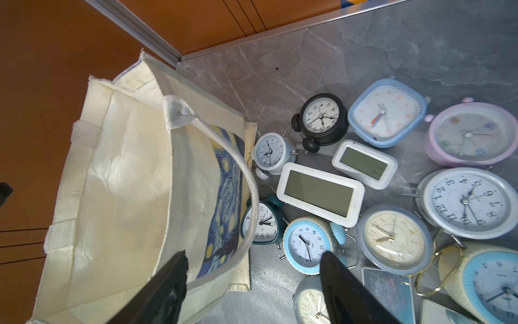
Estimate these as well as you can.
Relative to the white rectangular digital clock @ (328, 195), is the gripper positioned on the left or the right in this image?
left
Does the straight-line distance between the gripper's fingertips and the black clock @ (321, 119) exceed 20 cm? Reply YES or NO.
YES
Should the white rectangular digital clock @ (328, 195) go down or up in the frame in order to reach the black clock @ (321, 119)?
up
